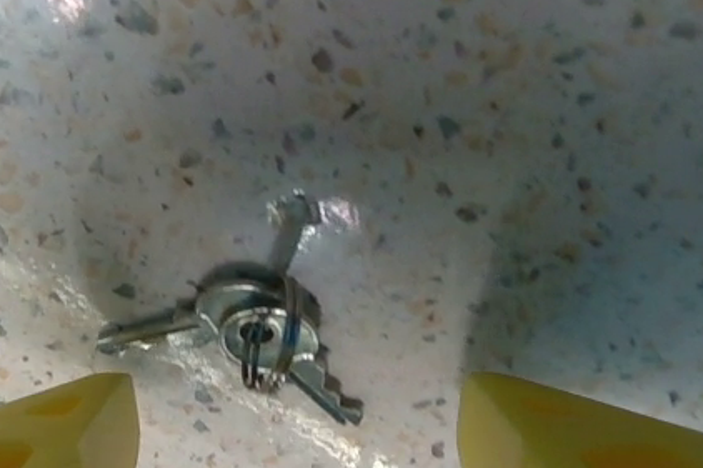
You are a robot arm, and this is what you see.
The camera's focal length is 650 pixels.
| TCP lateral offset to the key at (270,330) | Left by 4 mm |
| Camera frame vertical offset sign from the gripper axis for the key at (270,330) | Up |
